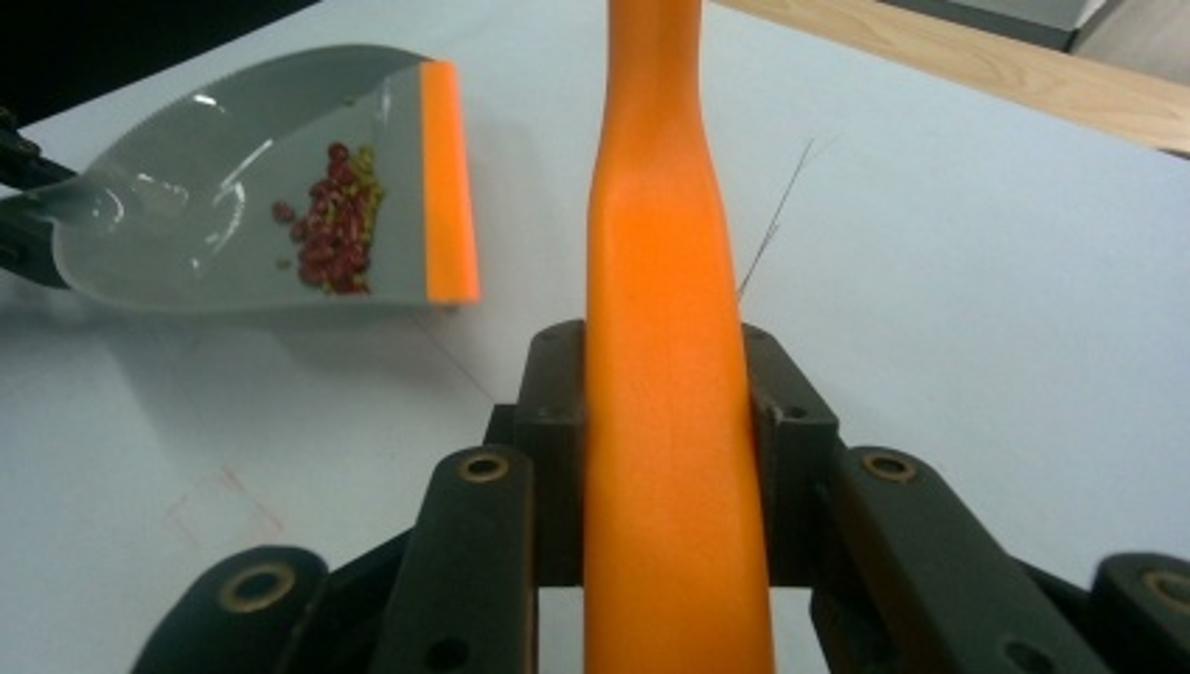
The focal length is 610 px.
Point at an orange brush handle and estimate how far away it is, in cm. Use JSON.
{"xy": [674, 574], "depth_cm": 7.3}
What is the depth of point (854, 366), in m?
0.23
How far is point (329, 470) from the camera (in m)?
0.23
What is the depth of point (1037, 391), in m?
0.21
